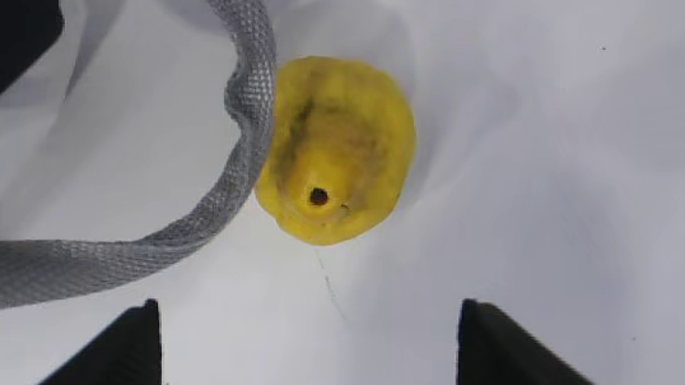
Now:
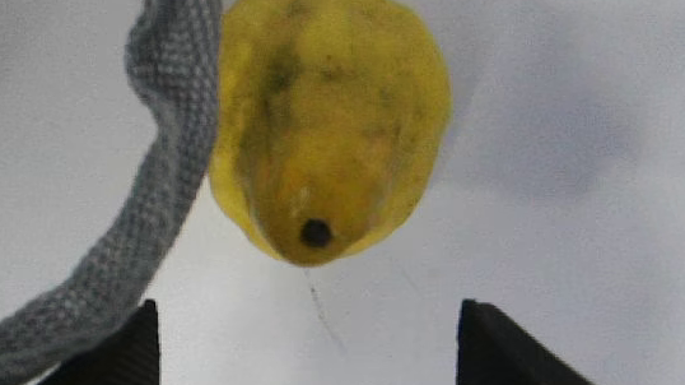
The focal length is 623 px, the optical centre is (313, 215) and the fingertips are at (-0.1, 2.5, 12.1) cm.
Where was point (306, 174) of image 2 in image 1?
[314, 162]
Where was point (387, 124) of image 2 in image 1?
[366, 139]
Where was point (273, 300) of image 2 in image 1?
[297, 283]
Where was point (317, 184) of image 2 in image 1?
[320, 167]
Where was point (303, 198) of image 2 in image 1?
[312, 175]
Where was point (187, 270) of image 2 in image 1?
[237, 256]
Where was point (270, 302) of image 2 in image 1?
[295, 285]
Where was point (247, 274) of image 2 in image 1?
[277, 261]
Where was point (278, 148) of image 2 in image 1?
[298, 151]
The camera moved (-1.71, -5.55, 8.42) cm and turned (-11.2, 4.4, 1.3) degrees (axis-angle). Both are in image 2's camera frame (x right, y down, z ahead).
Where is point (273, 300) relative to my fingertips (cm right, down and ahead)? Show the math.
Same point in image 1: (297, 283)
Lens distortion: small
Corrected for the turn = (297, 283) rotated by (11.2, -4.4, -1.3) degrees = (249, 162)
Parallax in y = 162 - 300 = -138 px
Pixels from centre = 162 - 215 = -53 px
Depth = (focal length × move down - pixels from centre × move ahead) / parallax = (623 × (-5.55) - (-53) × 8.42) / (-138) = (-3457.65 - (-446.26)) / (-138) = -3011.39 / (-138) = 21.8 cm
Right of the camera = (x - centre x) × depth / focal length = (273 - 313) × 21.8 / 623 = -1.4 cm
Down from the camera = (y - centre y) × depth / focal length = (300 - 215) × 21.8 / 623 = 3.0 cm
From the fingertips = (right, down, depth) - fingertips = (-1.4, 3.0, 21.8) - (-0.1, 2.5, 12.1) = (-1.3, 0.5, 9.7) cm
Between the fingers? no
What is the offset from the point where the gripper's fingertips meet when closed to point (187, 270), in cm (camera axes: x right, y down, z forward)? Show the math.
Same point in image 1: (237, 256)
Lens distortion: small
Corrected for the turn = (237, 256) rotated by (11.2, -4.4, -1.3) degrees = (187, 136)
Parallax in y = 136 - 270 = -134 px
Pixels from centre = 136 - 215 = -79 px
Depth = (focal length × move down - pixels from centre × move ahead) / parallax = (623 × (-5.55) - (-79) × 8.42) / (-134) = (-3457.65 - (-665.18)) / (-134) = -2792.47 / (-134) = 20.8 cm
Right of the camera = (x - centre x) × depth / focal length = (187 - 313) × 20.8 / 623 = -4.2 cm
Down from the camera = (y - centre y) × depth / focal length = (270 - 215) × 20.8 / 623 = 1.8 cm
From the fingertips = (right, down, depth) - fingertips = (-4.2, 1.8, 20.8) - (-0.1, 2.5, 12.1) = (-4.1, -0.7, 8.7) cm
Between the fingers? no
